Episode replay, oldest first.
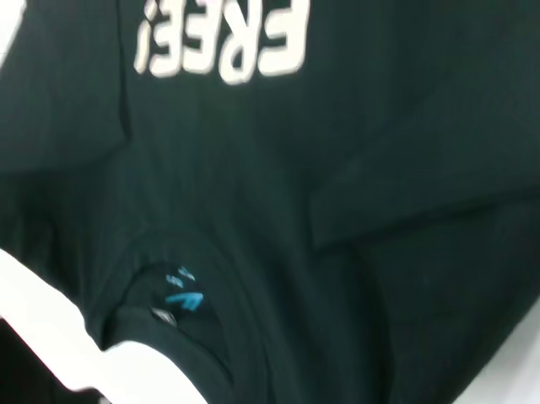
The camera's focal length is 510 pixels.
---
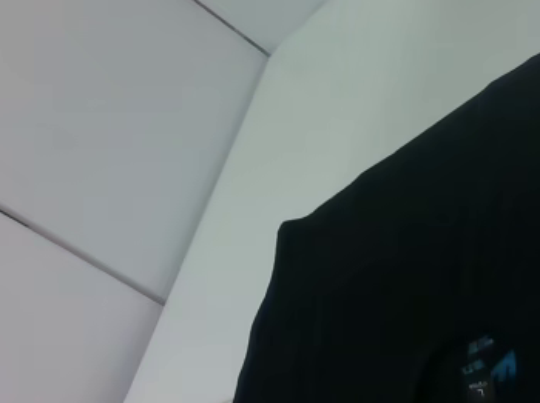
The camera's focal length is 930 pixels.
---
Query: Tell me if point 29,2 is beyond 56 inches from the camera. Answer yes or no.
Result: No.
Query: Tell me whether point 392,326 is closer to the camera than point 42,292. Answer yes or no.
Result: Yes.
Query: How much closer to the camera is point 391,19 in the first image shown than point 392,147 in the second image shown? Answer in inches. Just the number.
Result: 19.8
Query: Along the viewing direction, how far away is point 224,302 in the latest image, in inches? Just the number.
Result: 34.0
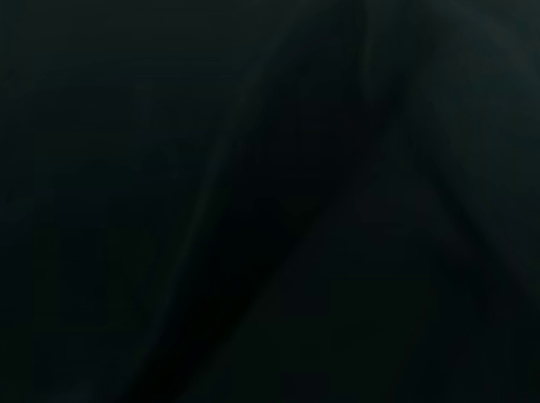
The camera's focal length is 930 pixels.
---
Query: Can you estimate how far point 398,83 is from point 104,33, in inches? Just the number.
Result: 5.3
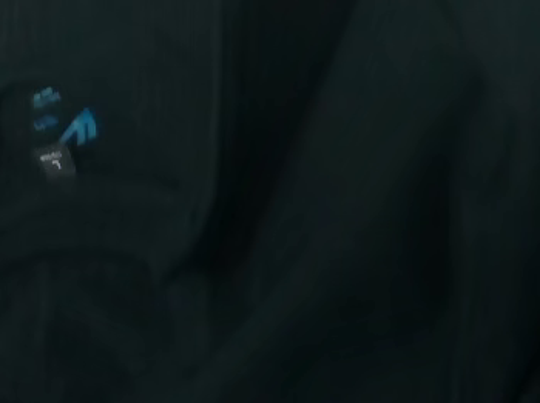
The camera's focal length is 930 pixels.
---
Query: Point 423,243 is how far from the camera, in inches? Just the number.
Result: 11.7
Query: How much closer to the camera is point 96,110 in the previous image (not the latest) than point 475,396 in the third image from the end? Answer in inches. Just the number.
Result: 5.2
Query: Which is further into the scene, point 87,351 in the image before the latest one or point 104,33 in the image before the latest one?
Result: point 104,33 in the image before the latest one
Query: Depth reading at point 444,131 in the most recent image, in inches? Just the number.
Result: 11.5
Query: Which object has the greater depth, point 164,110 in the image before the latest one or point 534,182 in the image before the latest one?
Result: point 164,110 in the image before the latest one
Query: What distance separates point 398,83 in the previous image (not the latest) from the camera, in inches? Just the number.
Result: 11.2
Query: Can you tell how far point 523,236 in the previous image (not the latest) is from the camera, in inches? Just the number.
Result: 9.6
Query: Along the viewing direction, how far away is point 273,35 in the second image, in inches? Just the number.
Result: 47.4
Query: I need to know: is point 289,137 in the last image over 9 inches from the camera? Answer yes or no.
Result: Yes.
